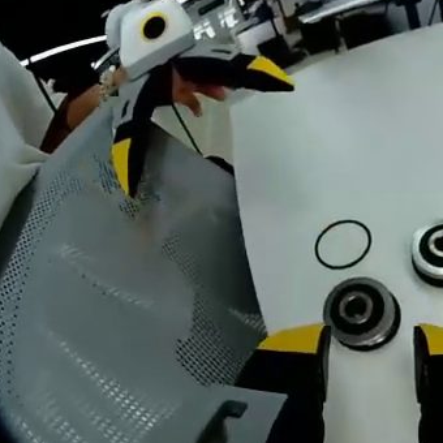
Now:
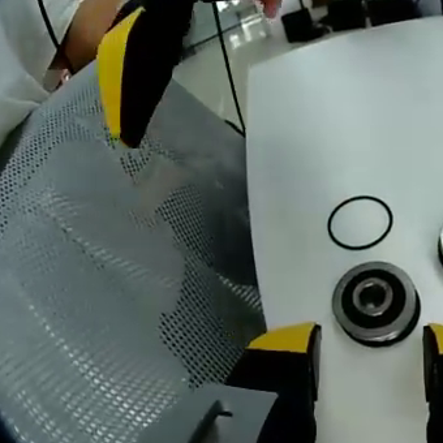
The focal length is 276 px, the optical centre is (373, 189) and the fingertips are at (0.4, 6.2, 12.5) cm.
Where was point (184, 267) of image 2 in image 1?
[193, 299]
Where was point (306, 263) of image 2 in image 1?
[299, 283]
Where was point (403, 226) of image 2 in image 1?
[380, 243]
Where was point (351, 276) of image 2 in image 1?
[337, 291]
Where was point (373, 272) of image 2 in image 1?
[355, 287]
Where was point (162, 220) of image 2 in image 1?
[168, 259]
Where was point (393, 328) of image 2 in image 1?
[376, 333]
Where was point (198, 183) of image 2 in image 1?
[196, 222]
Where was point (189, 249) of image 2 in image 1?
[196, 283]
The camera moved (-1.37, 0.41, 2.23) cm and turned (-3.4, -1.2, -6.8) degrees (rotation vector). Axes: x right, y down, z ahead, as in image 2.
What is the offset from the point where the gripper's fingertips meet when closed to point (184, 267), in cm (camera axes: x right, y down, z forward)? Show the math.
Match in image 1: (193, 299)
Lens distortion: too large to triangulate
Depth ≈ 14.8 cm
Right of the camera ≈ -12.6 cm
Down from the camera ≈ 5.2 cm
Offset = (right, down, depth) - fingertips = (-12.6, 5.2, 14.8) - (0.4, 6.2, 12.5) = (-13.0, -1.0, 2.3) cm
Would closing now pinch that exact spot? no
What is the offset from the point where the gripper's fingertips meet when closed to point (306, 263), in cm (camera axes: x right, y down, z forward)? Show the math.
Match in image 1: (299, 283)
Lens distortion: small
Without the rotation = (299, 283) rotated by (3.4, 1.2, 6.8) degrees = (297, 256)
Shift in x = 297 - 306 = -9 px, too small to triangulate
Depth ≈ 16.6 cm
Right of the camera ≈ -4.2 cm
Down from the camera ≈ 4.7 cm
Offset = (right, down, depth) - fingertips = (-4.2, 4.7, 16.6) - (0.4, 6.2, 12.5) = (-4.6, -1.5, 4.1) cm
Would closing now pinch that exact spot? no
